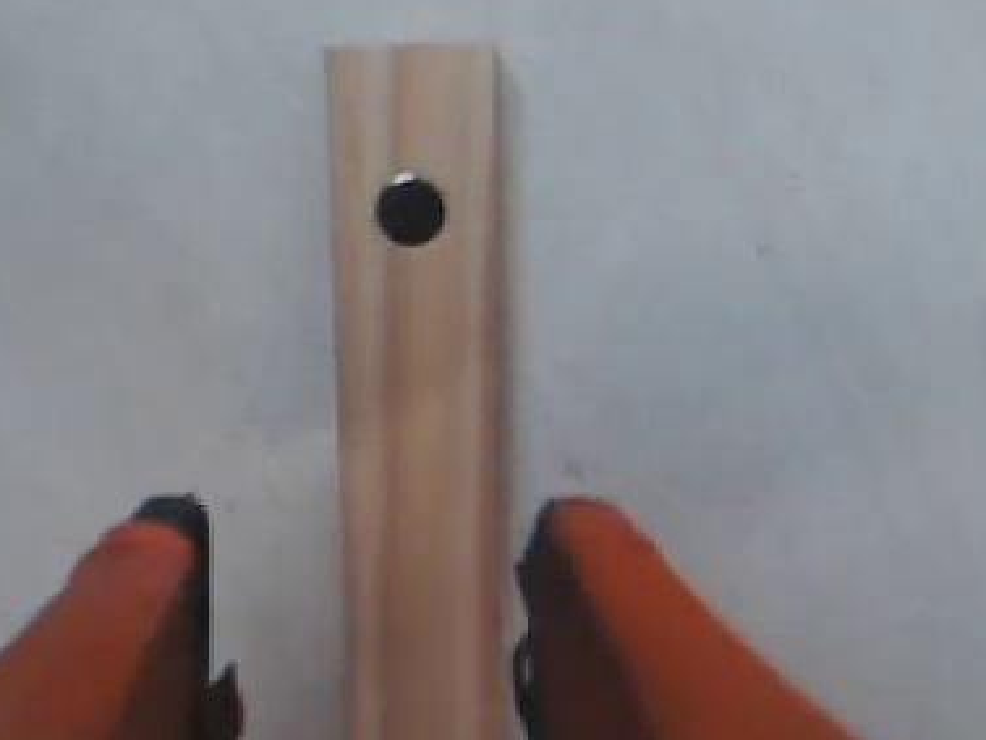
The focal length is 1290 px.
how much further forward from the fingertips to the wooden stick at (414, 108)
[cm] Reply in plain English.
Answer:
Projected onto the approach axis, the distance from the fingertips to the wooden stick at (414, 108) comes to 3.2 centimetres.
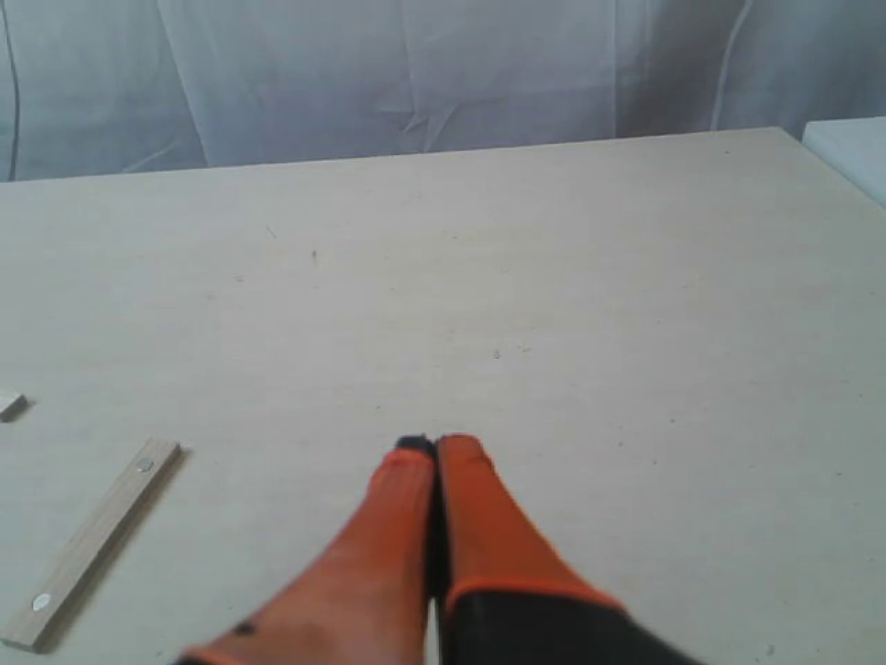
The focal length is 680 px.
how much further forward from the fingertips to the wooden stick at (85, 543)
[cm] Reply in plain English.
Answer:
Projected onto the approach axis, the distance from the fingertips to the wooden stick at (85, 543) comes to 16.3 centimetres.
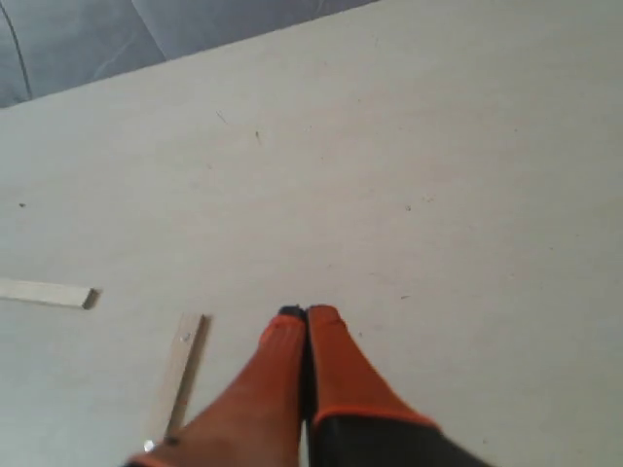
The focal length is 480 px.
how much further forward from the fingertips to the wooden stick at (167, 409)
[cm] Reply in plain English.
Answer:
Projected onto the approach axis, the distance from the fingertips to the wooden stick at (167, 409) comes to 17.2 centimetres.
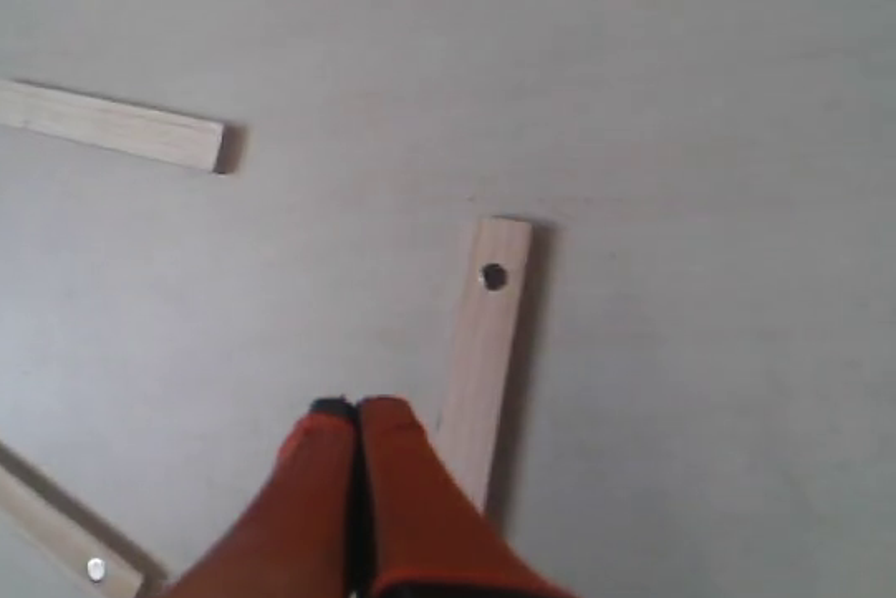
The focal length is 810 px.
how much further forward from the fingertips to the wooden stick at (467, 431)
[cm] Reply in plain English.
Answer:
Projected onto the approach axis, the distance from the fingertips to the wooden stick at (467, 431) comes to 11.3 centimetres.
